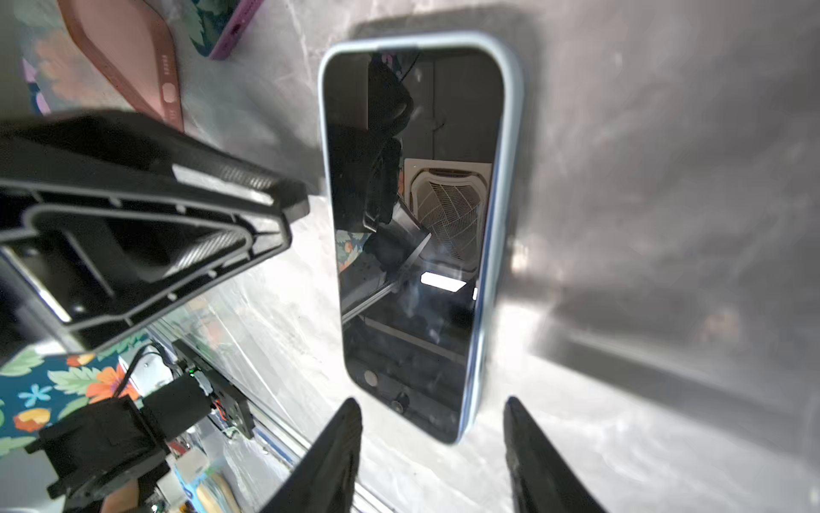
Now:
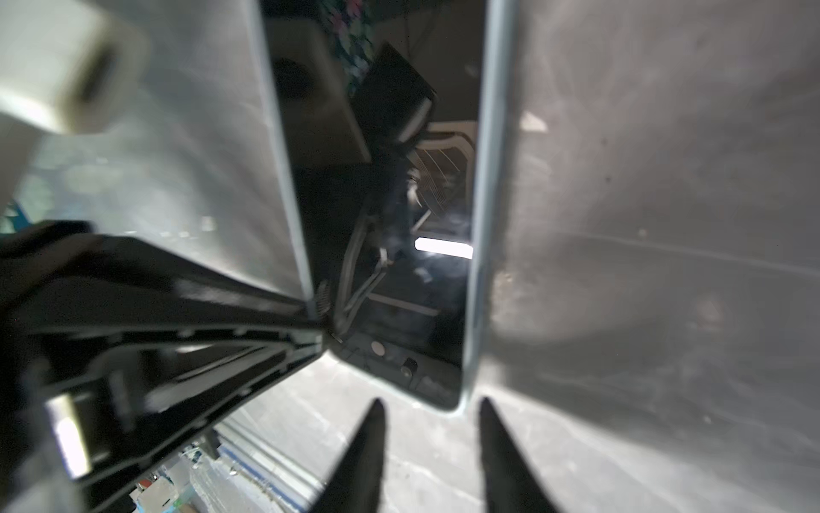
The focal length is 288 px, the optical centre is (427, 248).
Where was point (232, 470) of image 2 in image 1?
[264, 449]
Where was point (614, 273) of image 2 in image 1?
[569, 350]
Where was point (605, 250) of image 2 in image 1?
[562, 334]
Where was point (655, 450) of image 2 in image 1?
[601, 477]
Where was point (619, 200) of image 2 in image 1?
[571, 304]
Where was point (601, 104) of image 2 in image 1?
[558, 242]
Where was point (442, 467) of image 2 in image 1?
[443, 471]
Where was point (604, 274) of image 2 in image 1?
[562, 349]
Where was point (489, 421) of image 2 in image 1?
on the gripper
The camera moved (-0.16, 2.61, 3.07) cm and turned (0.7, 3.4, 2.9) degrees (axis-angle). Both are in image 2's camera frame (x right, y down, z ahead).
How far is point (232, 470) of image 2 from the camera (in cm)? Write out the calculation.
Same point in image 1: (264, 449)
Lens distortion: small, but non-square pixels can throw off triangulation
Depth: about 33.3 cm
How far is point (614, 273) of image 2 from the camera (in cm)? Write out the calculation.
Same point in image 1: (569, 350)
Lens distortion: small
Without the rotation = (569, 350) rotated by (-0.7, -3.4, -2.9) degrees = (554, 344)
Parallax in y = 344 - 273 = 71 px
Pixels from centre = 344 - 248 = 96 px
Depth = (focal length * move down - pixels from centre * move ahead) / parallax = (288 * 2.61 - 96 * 3.07) / 71 = (751.68 - 294.72) / 71 = 456.96 / 71 = 6.4 cm
